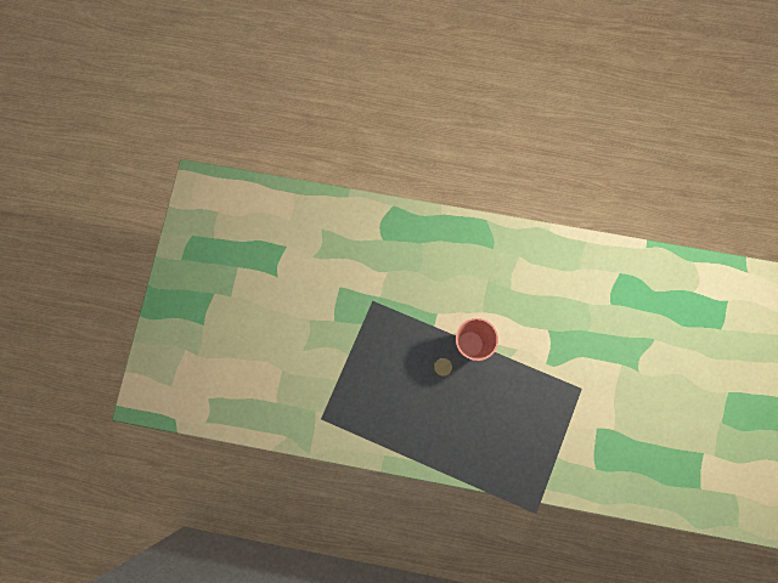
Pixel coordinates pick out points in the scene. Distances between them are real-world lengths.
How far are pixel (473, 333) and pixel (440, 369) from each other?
0.10 m
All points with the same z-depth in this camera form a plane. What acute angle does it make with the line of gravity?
80°
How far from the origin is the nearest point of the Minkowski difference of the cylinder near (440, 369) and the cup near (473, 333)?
0.02 m
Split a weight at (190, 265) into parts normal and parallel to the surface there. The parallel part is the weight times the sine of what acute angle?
0°
